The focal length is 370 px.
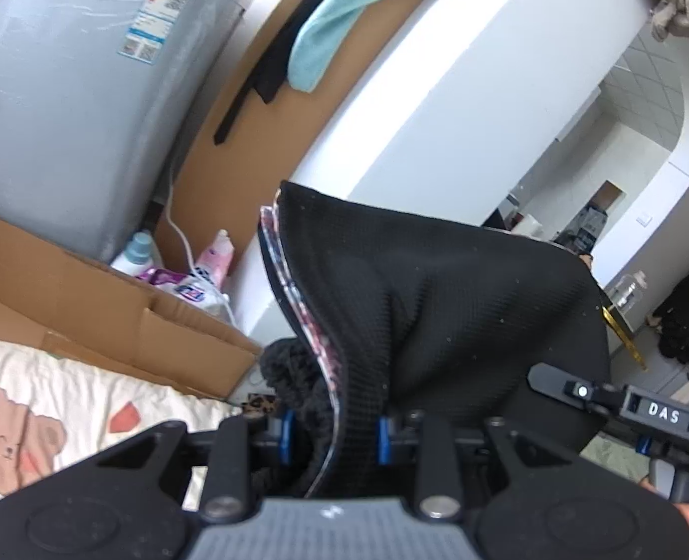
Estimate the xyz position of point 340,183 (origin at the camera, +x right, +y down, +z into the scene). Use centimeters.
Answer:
(-0.6, -15.4, 57.7)

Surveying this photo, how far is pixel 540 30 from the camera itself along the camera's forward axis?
399 millimetres

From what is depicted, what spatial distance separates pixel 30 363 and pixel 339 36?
870 millimetres

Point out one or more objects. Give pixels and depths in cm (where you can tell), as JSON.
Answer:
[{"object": "cream bedsheet", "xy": [37, 409], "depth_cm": 45.7}, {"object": "grey washing machine", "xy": [67, 124], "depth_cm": 43.7}, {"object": "turquoise towel", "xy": [336, 25], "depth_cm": 59.2}, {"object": "white wall", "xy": [460, 85], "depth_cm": 45.5}, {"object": "black waffle-knit garment", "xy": [435, 309]}]

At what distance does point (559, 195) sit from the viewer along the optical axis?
2904 mm

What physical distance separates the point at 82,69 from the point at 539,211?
342.1 centimetres

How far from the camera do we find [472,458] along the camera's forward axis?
0.283ft

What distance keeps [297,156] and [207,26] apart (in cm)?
37.7

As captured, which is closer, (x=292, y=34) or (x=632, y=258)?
(x=292, y=34)

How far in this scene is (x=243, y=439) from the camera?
0.083 metres

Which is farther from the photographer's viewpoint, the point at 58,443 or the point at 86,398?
the point at 86,398

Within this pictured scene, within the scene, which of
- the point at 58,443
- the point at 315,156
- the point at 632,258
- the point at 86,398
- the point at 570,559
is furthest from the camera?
the point at 632,258

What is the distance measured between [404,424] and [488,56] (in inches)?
20.61

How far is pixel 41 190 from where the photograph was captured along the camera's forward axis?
48.4 cm

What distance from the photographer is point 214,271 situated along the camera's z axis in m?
0.772

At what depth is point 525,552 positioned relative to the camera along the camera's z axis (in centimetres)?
4.0

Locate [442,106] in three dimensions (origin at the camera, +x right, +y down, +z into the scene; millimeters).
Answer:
(140, -249, 474)

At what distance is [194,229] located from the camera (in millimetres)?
854
